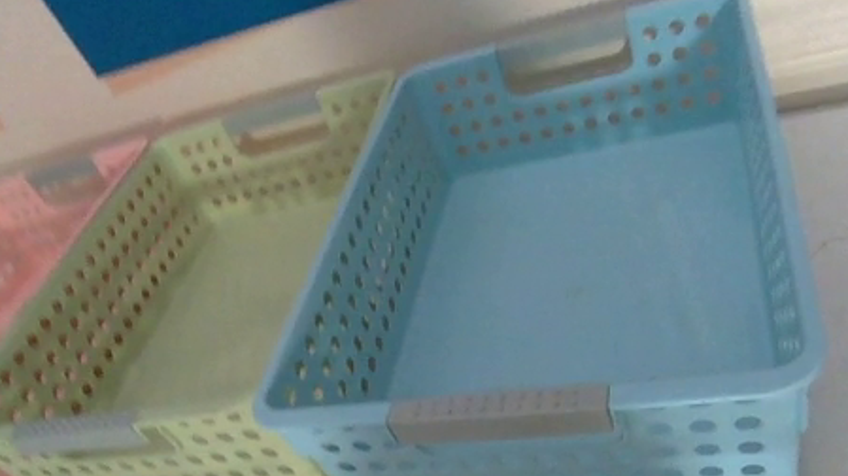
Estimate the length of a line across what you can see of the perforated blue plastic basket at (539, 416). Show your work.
Real size ≈ 21.2 cm
Edges: (322, 255), (803, 239)
Size in the image = √((803 − 322)² + (255 − 239)²) = 481 px
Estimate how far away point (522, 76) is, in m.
0.463
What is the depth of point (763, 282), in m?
0.351
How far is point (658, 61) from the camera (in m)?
0.438
